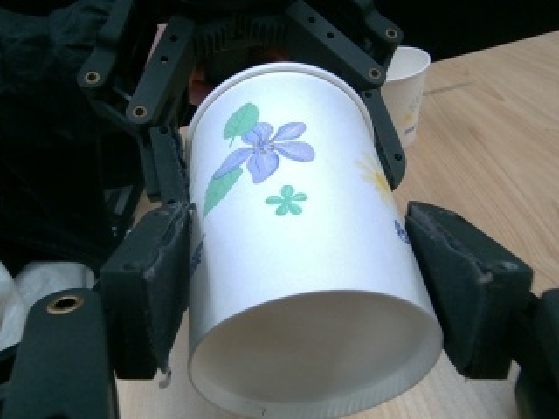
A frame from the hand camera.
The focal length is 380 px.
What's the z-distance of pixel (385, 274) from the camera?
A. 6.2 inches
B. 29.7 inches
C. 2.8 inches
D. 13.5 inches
C.

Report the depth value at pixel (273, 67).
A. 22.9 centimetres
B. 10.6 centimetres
B.

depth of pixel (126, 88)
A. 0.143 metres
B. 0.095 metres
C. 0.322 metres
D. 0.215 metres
A.

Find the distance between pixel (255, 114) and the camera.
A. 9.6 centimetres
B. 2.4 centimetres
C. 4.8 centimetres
A.

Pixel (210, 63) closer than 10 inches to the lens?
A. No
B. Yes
B.

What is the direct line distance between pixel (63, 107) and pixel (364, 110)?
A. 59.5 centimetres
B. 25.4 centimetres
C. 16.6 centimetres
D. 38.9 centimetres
B.

